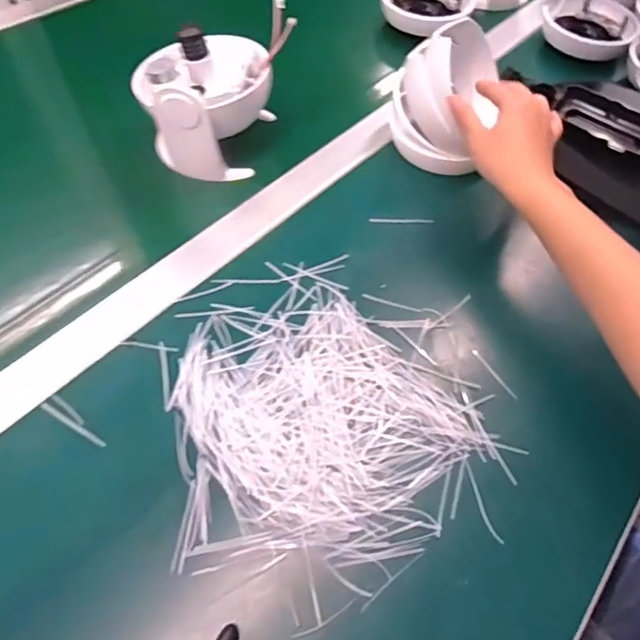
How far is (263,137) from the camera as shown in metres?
1.379

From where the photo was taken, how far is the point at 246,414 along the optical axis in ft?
1.259

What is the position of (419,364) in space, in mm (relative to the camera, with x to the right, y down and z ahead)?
(76, 32, 405)

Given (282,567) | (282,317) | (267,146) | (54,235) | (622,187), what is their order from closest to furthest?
(282,567), (282,317), (622,187), (54,235), (267,146)

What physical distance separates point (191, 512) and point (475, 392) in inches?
8.02

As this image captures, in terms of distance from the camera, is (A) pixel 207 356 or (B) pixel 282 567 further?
(A) pixel 207 356

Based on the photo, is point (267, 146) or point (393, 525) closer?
point (393, 525)

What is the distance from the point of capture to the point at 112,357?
1.358 ft

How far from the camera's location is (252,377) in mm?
401

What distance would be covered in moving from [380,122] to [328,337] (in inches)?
9.61

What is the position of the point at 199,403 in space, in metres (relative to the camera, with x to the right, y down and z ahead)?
(-0.080, 0.055, 0.394)

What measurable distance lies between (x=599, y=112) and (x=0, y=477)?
600 mm

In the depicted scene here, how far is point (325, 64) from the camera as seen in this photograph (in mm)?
1363

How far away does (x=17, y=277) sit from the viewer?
98.2 cm

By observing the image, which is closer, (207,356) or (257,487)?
(257,487)

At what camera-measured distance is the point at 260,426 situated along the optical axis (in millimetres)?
379

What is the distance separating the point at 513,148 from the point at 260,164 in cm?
109.7

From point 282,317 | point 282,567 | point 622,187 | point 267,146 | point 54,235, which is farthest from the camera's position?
point 267,146

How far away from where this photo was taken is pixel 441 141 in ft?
1.512

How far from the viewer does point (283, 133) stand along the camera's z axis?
1399mm

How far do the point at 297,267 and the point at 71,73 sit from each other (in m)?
0.792

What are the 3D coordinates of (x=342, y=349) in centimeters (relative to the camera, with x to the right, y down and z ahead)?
(1.8, 2.1, 41.0)

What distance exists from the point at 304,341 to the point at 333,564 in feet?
0.496
